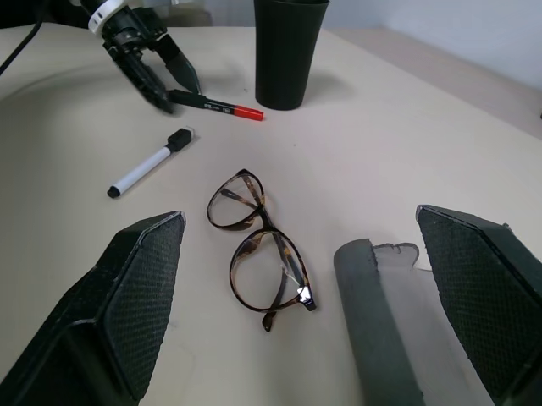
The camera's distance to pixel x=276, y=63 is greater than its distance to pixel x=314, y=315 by 6.2 inches.
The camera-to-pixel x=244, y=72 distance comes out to 18.9 inches.
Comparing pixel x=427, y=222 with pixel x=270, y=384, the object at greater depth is pixel x=270, y=384.
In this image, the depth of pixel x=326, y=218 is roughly 10.4 inches.
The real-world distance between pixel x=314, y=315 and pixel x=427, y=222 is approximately 4.8 inches.
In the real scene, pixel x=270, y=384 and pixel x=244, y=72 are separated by 16.5 inches, point to point.
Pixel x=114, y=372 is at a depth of 2.4 inches.
